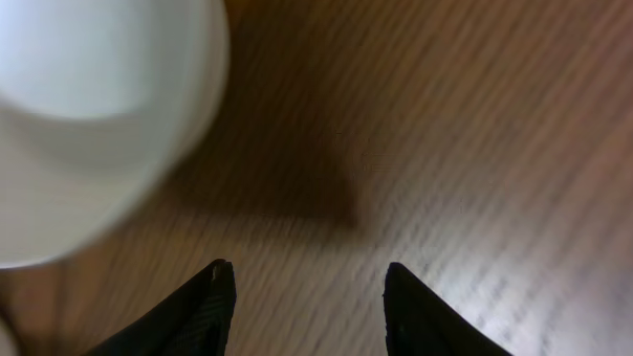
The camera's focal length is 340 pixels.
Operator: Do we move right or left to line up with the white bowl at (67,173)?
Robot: left
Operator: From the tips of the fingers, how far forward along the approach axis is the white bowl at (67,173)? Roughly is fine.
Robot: 4 centimetres
